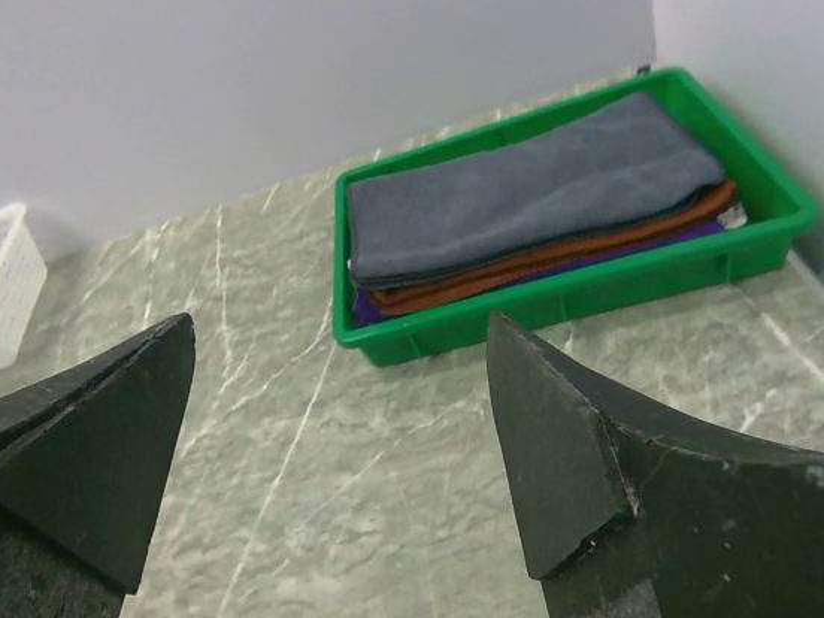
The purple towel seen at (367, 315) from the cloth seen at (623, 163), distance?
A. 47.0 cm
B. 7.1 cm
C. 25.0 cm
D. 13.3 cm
C
